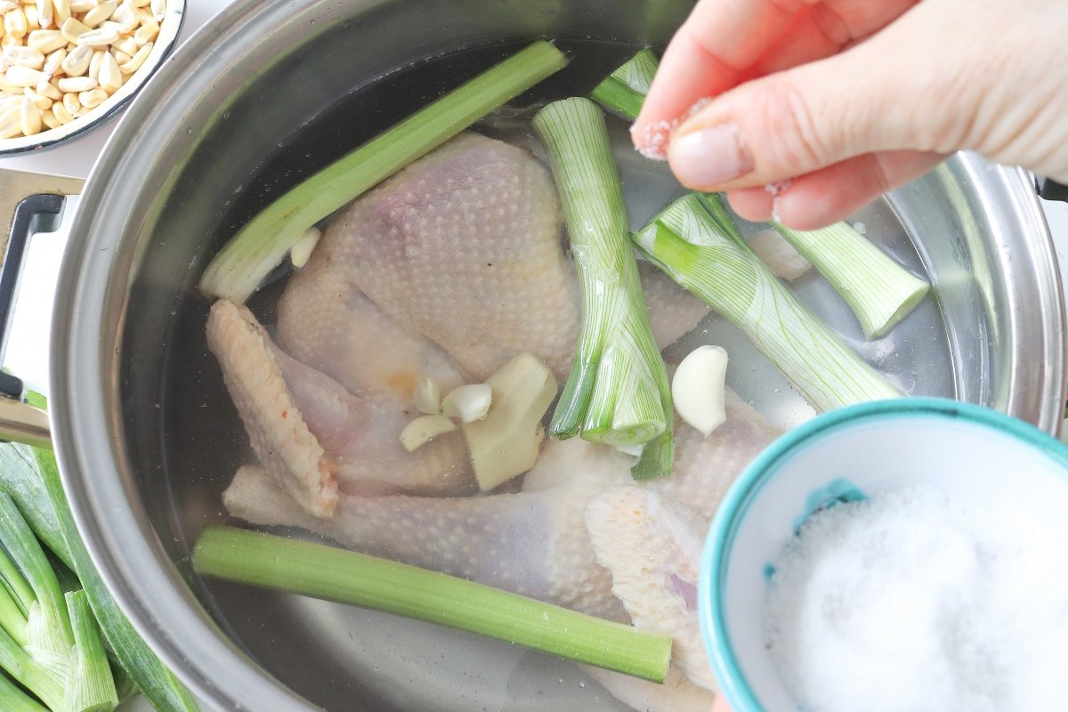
<question>what is distance of the peeled garlic clove seen at (701, 387) to the camera</question>
<answer>About 327mm.</answer>
<question>Need depth of the spot at (9, 104) from the camera.</question>
<answer>About 391mm.</answer>
<question>Which object, the spot at (1044, 122) or the spot at (562, 451), has more distance to the camera?</question>
<answer>The spot at (562, 451).</answer>
<question>How far does the camera sit from the spot at (125, 78)?</question>
<answer>About 398mm.</answer>
<question>how far apart the peeled garlic clove seen at (701, 387) and the spot at (562, 451)</question>
<answer>About 46mm.</answer>
